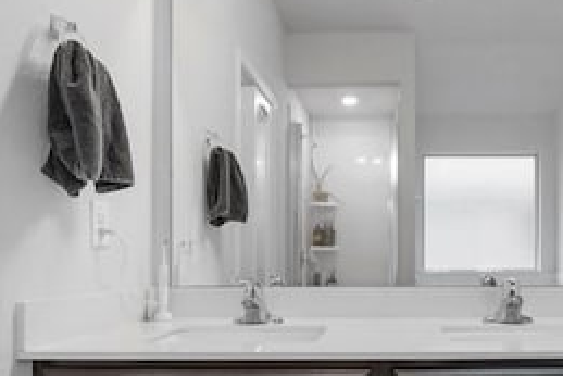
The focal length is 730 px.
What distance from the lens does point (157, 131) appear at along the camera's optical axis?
7.95 ft

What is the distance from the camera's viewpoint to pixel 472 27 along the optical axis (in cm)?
230

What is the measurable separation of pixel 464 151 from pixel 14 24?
4.25 ft

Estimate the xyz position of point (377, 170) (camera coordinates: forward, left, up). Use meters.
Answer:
(2.28, -0.31, 0.05)

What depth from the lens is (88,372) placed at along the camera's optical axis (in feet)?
5.38

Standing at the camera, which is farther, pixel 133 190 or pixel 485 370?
pixel 133 190

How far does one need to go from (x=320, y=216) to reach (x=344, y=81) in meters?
0.43

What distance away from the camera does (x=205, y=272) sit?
2345mm

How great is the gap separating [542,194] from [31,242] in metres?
1.47

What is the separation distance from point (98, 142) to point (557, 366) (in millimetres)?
1136

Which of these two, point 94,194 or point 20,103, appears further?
point 94,194

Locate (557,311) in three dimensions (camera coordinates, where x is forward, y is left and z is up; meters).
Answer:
(2.16, -0.86, -0.39)

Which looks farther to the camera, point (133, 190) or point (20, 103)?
point (133, 190)

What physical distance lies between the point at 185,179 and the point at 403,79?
0.75 meters

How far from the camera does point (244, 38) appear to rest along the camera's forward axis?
2.39m

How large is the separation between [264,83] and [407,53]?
46 centimetres

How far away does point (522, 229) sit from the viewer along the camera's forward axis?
2.21m

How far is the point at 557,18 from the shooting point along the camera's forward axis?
2251 mm

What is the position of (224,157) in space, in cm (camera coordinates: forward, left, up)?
(235, 17, 9)

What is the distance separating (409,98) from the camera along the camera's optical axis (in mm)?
2295

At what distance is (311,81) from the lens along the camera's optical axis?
2.32 metres
